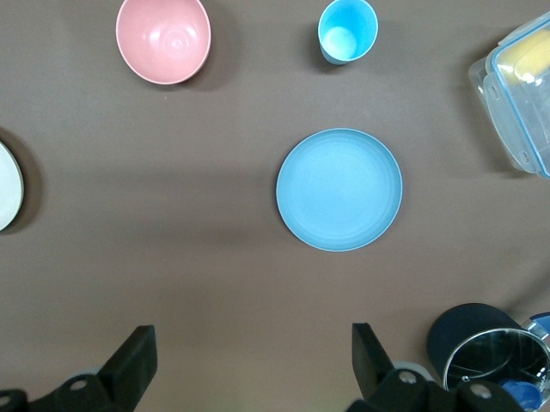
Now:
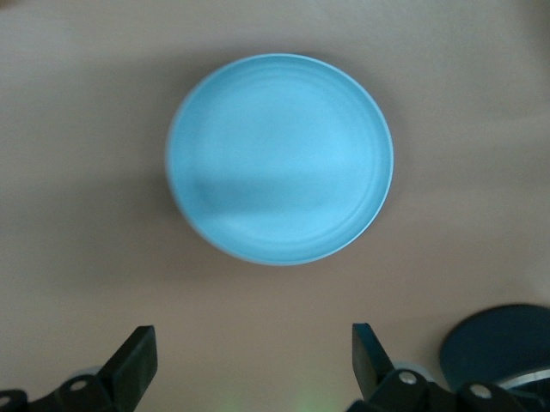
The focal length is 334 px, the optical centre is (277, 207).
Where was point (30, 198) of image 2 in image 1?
[177, 193]
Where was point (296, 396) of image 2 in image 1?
[319, 375]
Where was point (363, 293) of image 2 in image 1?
[377, 284]
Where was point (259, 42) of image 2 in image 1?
[336, 123]
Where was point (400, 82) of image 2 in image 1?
[407, 152]
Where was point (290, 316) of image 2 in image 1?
[326, 299]
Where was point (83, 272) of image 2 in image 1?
[191, 249]
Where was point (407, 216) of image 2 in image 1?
[408, 231]
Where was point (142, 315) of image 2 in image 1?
[221, 288]
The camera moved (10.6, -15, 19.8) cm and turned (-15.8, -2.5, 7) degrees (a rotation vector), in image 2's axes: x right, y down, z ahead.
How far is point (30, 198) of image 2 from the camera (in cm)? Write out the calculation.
Match in image 1: (177, 193)
Lens distortion: small
Corrected for the turn = (177, 193) rotated by (15.8, 2.5, -7) degrees = (182, 110)
Parallax in x = 182 - 30 = 152 px
Pixels from centre = 182 - 277 = -95 px
Depth = (focal length · move right - pixels from centre · move ahead) / parallax = (334 · 10.6 - (-95) · 19.8) / 152 = (3540.4 - (-1881)) / 152 = 5421.4 / 152 = 35.7 cm
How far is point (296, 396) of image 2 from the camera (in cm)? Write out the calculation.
Match in image 1: (319, 375)
Lens distortion: small
Corrected for the turn = (319, 375) rotated by (15.8, 2.5, -7) degrees = (343, 266)
Parallax in y = 266 - 396 = -130 px
Pixels from centre = 266 - 207 = 59 px
Depth = (focal length · move down - pixels from centre · move ahead) / parallax = (334 · (-15) - 59 · 19.8) / (-130) = (-5010 - 1168.2) / (-130) = -6178.2 / (-130) = 47.5 cm
